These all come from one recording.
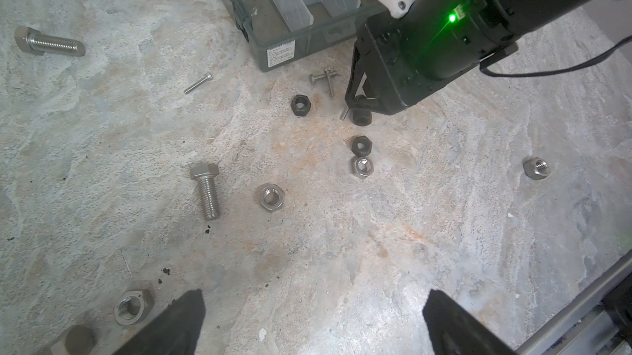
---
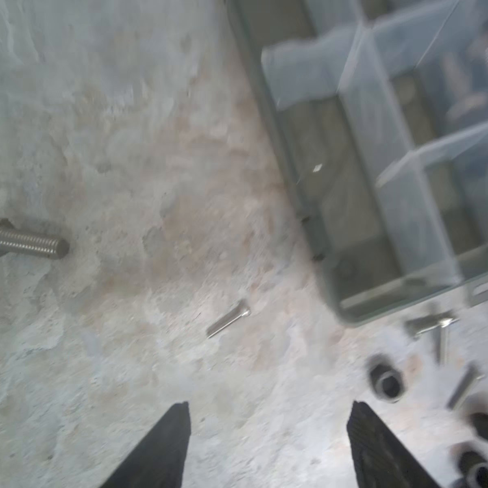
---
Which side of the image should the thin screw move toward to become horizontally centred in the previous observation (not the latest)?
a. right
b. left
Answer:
a
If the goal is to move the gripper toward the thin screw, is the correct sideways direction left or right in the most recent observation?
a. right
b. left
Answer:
a
